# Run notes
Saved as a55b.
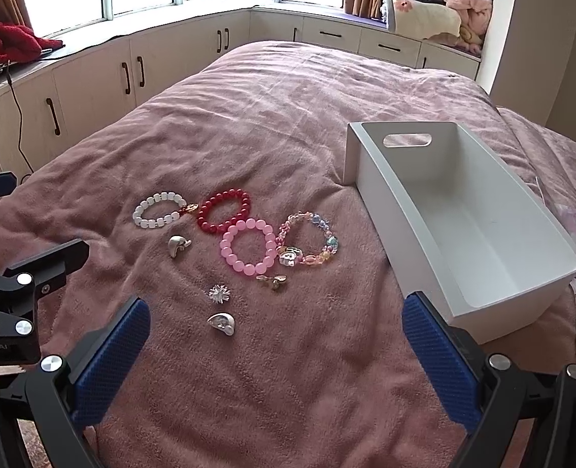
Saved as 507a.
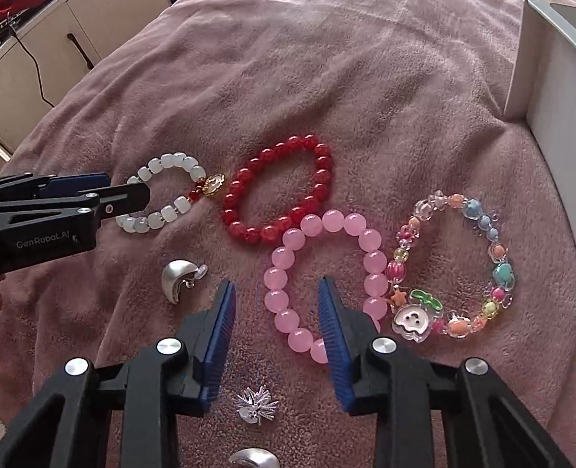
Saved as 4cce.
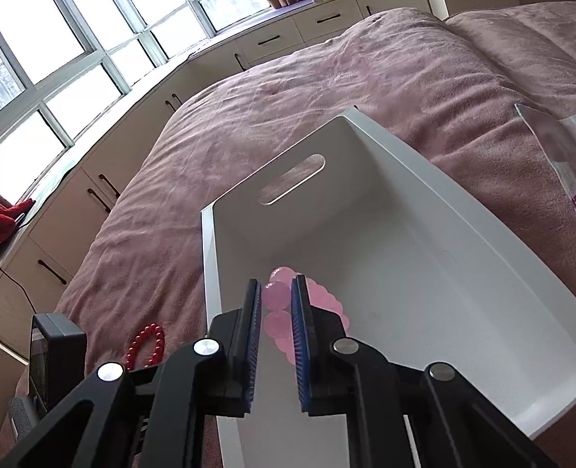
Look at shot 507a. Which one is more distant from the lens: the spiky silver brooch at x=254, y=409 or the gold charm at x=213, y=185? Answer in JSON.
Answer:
{"answer": "gold charm"}
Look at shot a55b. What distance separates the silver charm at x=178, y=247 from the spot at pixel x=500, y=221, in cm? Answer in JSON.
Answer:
{"answer_cm": 39.4}
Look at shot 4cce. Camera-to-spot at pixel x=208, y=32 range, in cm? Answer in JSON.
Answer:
{"answer_cm": 199.7}
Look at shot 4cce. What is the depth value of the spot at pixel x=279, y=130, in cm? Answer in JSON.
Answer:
{"answer_cm": 52.0}
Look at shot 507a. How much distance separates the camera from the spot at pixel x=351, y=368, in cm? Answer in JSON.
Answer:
{"answer_cm": 7.4}
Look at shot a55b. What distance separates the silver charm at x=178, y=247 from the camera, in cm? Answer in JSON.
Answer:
{"answer_cm": 34.0}
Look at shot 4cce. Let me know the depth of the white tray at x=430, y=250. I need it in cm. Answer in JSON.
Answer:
{"answer_cm": 25.3}
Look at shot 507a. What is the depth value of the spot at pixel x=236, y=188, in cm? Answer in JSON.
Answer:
{"answer_cm": 18.5}
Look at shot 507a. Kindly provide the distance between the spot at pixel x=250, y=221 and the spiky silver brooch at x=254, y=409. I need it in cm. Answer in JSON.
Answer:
{"answer_cm": 10.3}
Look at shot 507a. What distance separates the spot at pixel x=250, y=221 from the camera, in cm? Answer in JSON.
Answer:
{"answer_cm": 17.9}
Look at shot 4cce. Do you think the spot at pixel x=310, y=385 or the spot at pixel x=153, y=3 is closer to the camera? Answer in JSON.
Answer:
{"answer": "spot at pixel x=310, y=385"}
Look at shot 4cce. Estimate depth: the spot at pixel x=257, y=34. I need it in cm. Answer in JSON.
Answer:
{"answer_cm": 148.0}
